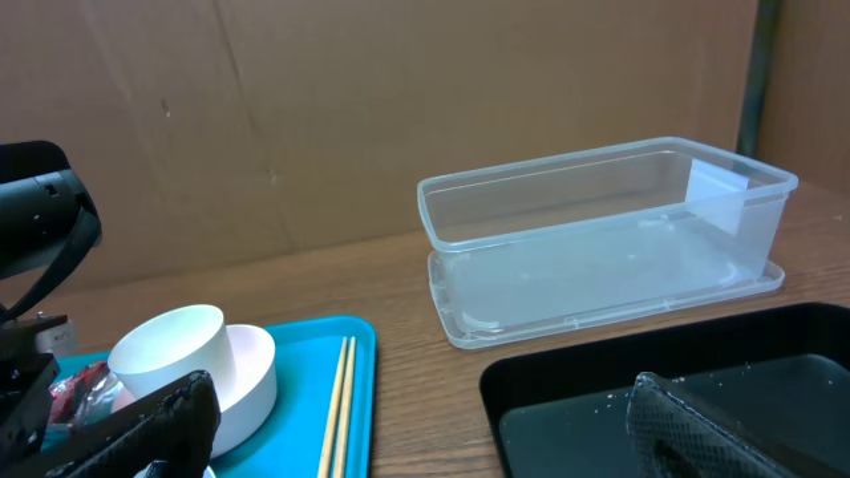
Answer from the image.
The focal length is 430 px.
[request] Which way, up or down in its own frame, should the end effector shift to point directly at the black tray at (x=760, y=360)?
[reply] Move down.
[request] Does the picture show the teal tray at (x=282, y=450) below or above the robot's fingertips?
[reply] In the picture, the teal tray at (x=282, y=450) is below the robot's fingertips.
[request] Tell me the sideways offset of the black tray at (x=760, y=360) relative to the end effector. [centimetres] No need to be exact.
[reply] Maybe 25 cm to the right.
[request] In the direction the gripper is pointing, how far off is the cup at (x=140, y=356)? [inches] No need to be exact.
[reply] Around 7 in to go.
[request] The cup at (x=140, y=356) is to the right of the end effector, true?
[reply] no
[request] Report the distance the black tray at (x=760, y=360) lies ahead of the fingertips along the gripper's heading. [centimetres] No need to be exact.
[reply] 18 cm from the fingertips.
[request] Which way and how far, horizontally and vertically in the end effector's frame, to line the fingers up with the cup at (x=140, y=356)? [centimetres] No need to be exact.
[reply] You'd move 21 cm to the left and 14 cm down.
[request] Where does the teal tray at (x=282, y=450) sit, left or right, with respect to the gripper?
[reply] Left, I think.
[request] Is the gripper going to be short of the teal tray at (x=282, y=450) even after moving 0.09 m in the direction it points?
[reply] yes
